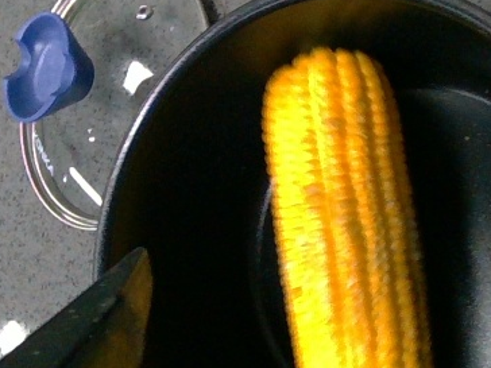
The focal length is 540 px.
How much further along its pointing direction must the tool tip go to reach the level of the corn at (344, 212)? 0.06 metres.
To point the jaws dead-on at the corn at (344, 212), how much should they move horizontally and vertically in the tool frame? 0.01 metres to the right, 0.04 metres down.
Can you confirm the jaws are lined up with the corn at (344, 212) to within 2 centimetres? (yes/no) No.
